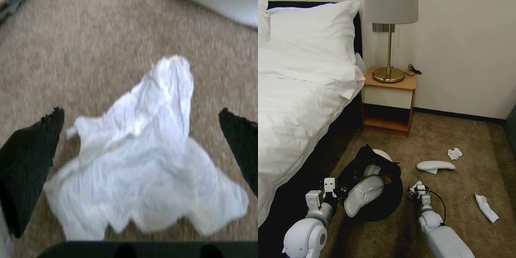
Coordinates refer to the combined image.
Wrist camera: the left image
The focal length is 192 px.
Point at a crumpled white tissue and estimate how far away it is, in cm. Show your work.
Position in the image: (146, 155)
Edges: (49, 206), (196, 142)
Apparent size = sqrt((196 - 49)**2 + (206 - 142)**2) = 160 px
Physical size ~ 10.5 cm
Distance = focal length * physical size / apparent size = 192 * 10.5 / 160 = 12.6 cm
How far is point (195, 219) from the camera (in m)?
0.12
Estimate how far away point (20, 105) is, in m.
0.15
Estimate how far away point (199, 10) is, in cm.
22.4
